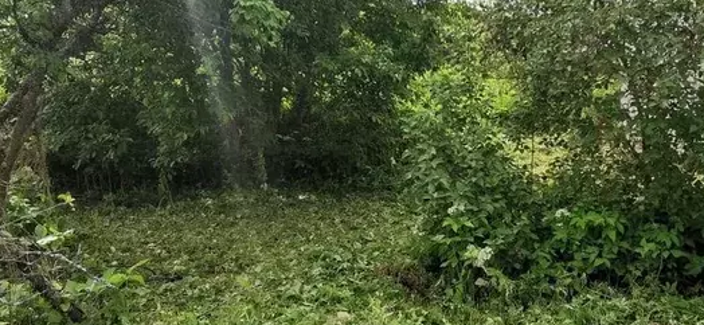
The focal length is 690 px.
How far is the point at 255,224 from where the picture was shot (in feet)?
22.7

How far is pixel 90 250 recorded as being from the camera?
6235 millimetres

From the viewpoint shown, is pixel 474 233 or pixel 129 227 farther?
pixel 129 227

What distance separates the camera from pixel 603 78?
4.32 metres

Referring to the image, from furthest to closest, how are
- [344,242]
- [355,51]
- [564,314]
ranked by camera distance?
[355,51] → [344,242] → [564,314]

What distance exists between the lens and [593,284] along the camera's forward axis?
175 inches

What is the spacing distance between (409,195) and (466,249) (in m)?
0.89

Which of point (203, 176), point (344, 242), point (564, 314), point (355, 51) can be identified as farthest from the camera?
point (203, 176)

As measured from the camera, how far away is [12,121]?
644cm

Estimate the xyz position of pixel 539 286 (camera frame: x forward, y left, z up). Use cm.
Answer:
(440, -122, -81)

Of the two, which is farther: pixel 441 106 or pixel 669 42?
pixel 441 106

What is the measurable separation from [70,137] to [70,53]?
2.99 metres

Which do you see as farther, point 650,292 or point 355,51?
point 355,51

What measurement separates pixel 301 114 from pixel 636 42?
5184 millimetres

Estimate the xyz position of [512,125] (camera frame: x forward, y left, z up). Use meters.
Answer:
(5.05, -1.20, 0.27)

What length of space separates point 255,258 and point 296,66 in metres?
2.75

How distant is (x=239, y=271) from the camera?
5429mm

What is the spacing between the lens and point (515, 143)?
5156 mm

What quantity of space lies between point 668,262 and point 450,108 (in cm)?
194

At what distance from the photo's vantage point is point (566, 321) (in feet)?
13.0

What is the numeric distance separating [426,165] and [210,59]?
8.94 ft

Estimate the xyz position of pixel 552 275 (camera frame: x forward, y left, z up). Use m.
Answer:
(4.50, -1.34, -0.76)

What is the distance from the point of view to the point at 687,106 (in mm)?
4126
